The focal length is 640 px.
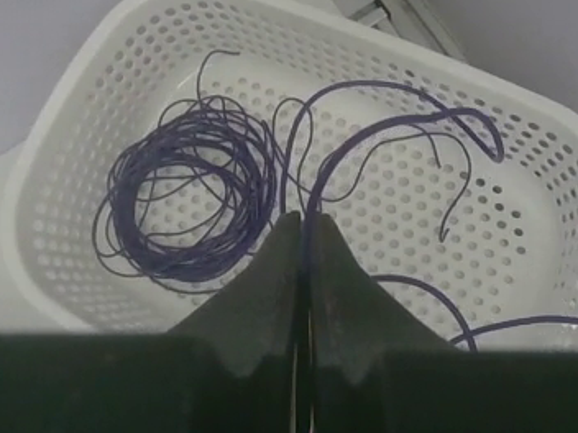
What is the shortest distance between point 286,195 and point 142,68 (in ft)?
0.465

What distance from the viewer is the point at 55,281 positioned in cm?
41.1

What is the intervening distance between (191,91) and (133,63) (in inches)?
2.07

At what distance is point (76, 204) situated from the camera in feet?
1.482

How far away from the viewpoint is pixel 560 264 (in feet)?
1.308

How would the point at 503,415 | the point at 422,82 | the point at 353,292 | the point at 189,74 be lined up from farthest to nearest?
the point at 189,74
the point at 422,82
the point at 353,292
the point at 503,415

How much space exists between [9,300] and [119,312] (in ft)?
0.382

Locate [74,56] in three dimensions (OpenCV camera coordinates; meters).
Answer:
(-0.162, -0.122, 0.474)

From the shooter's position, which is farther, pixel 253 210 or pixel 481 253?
pixel 253 210

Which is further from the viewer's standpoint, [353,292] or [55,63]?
[55,63]

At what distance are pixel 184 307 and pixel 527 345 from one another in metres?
0.231

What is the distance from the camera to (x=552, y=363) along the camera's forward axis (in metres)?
0.033

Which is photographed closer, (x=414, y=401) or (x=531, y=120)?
(x=414, y=401)

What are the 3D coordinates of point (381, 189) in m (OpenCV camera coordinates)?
(0.067, -0.021, 0.453)

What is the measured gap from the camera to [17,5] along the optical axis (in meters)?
0.403

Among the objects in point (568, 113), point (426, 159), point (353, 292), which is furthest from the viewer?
point (426, 159)

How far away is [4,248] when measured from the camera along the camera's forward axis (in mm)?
400

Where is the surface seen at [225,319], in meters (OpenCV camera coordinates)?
(-0.008, 0.014, 0.087)

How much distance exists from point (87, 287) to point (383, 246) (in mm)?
202

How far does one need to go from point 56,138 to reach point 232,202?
0.129 meters

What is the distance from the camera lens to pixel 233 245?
45.8 centimetres

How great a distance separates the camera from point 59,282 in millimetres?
413

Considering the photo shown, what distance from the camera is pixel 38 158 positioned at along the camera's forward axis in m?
0.418
